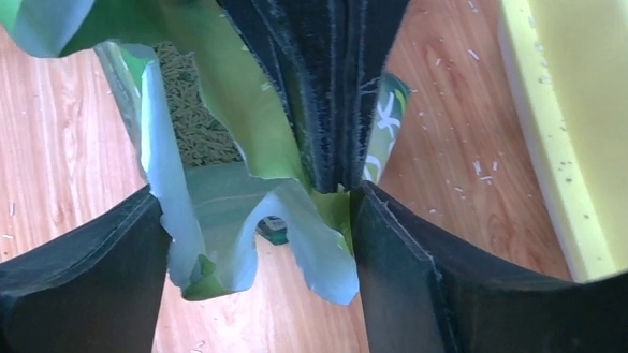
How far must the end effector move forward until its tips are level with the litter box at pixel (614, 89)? Roughly 5.5 centimeters ahead of the tips.
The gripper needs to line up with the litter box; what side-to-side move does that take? Approximately 15.3 centimeters right.
